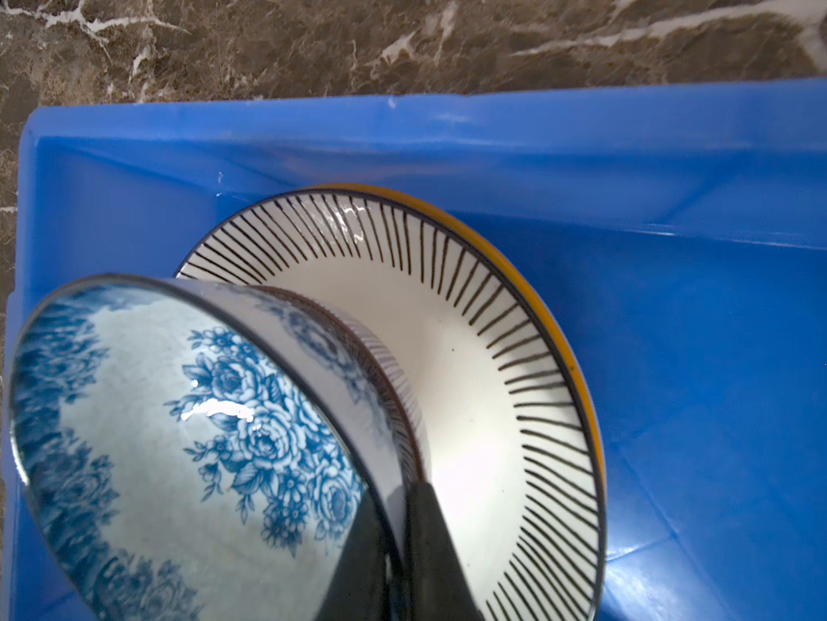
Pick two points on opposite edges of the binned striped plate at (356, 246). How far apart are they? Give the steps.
Real size ≈ 15.3 cm
Opposite edges: (278, 196), (604, 561)
Size in the image = √((604 − 278)² + (561 − 196)²) = 489 px
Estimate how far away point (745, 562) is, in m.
0.138
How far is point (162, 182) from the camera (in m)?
0.213
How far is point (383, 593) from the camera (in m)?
0.065
